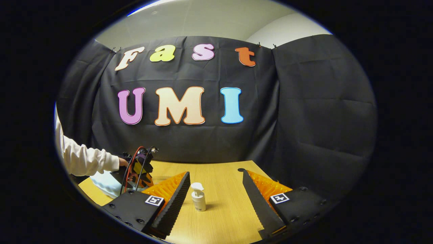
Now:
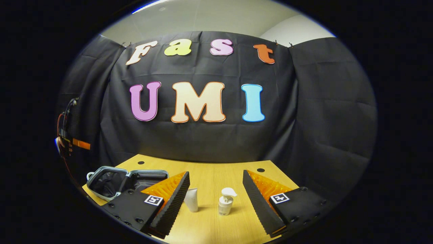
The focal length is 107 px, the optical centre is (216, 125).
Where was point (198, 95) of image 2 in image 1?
[179, 100]
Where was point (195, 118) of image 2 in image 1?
[176, 121]
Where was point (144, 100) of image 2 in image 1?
[131, 105]
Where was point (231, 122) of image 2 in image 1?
[210, 124]
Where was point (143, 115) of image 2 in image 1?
[130, 119]
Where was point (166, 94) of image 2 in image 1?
[150, 99]
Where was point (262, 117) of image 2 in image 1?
[241, 118]
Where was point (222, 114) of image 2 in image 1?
[202, 117]
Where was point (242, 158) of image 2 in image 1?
[223, 158]
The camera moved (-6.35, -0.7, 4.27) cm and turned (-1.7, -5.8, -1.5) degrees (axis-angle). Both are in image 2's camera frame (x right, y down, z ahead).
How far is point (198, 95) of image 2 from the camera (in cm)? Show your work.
Same point in image 1: (179, 100)
Lens distortion: too large to triangulate
Depth by eye ≈ 68.8 cm
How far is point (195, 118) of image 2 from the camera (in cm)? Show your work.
Same point in image 1: (176, 121)
Lens distortion: small
Corrected for the turn = (176, 121) rotated by (1.7, 5.8, 1.5) degrees = (188, 117)
Disparity in x = 188 − 195 = -7 px, too small to triangulate
Depth by eye ≈ 68.0 cm
